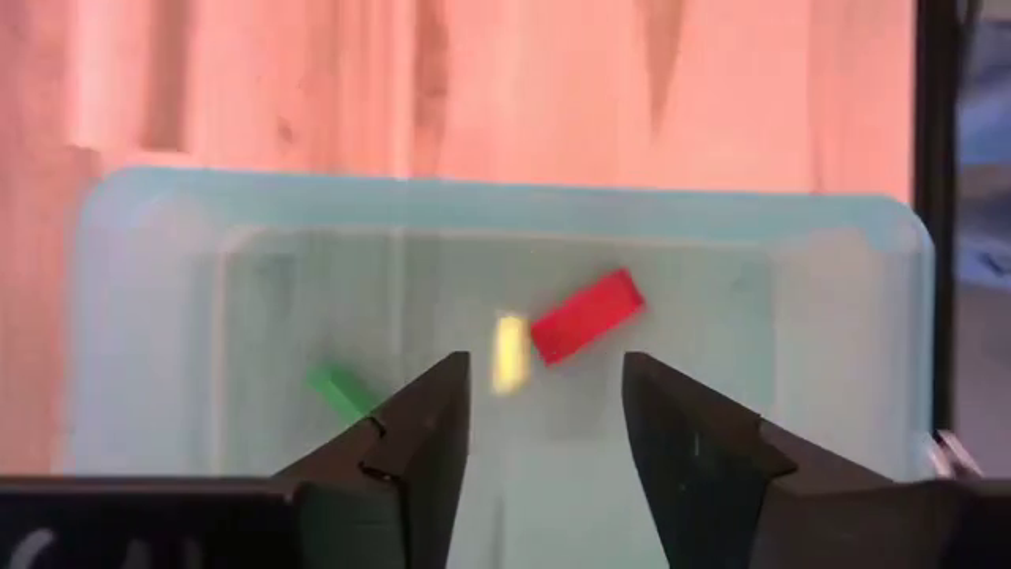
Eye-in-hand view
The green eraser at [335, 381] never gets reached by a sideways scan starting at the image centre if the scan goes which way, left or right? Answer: right
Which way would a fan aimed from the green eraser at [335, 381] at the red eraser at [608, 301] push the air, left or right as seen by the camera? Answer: right
